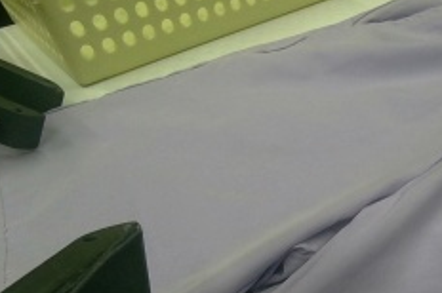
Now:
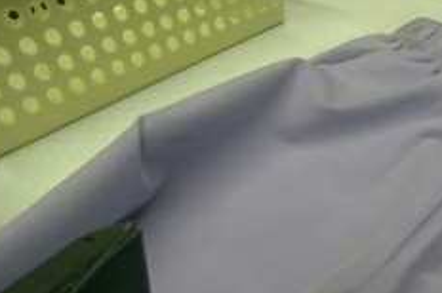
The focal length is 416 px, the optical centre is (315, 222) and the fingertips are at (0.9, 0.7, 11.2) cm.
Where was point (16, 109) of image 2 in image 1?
[117, 40]
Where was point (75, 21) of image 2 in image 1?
out of view
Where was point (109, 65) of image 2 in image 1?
[195, 11]
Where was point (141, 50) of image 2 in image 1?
[224, 0]
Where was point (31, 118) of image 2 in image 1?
[127, 50]
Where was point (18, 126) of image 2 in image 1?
[116, 56]
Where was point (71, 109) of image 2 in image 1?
[159, 47]
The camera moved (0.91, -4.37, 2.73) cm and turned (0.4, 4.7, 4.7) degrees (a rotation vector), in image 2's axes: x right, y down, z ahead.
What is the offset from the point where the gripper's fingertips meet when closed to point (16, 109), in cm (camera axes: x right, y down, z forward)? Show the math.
Same point in image 1: (117, 40)
Lens distortion: small
With the camera's turn undone = (117, 40) rotated by (-0.4, -4.7, -4.7) degrees = (59, 54)
Disparity in y = 54 - 109 = -55 px
Pixels from centre = 54 - 222 = -168 px
Depth = (focal length · move down - pixels from centre · move ahead) / disparity = (416 · (-4.37) - (-168) · 2.73) / (-55) = (-1817.92 - (-458.64)) / (-55) = -1359.28 / (-55) = 24.7 cm
Right of the camera ≈ -18.0 cm
Down from the camera ≈ -6.8 cm
Offset = (right, down, depth) - fingertips = (-18.0, -6.8, 24.7) - (0.9, 0.7, 11.2) = (-18.9, -7.5, 13.5) cm
Between the fingers? no
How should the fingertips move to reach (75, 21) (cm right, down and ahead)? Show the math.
Same point in image 1: out of view, so can't triangulate
Depth by eye ≈ 25.0 cm
Right of the camera ≈ -14.6 cm
Down from the camera ≈ -12.2 cm
Offset = (right, down, depth) - fingertips = (-14.6, -12.2, 25.0) - (0.9, 0.7, 11.2) = (-15.5, -12.9, 13.8) cm
Between the fingers? no
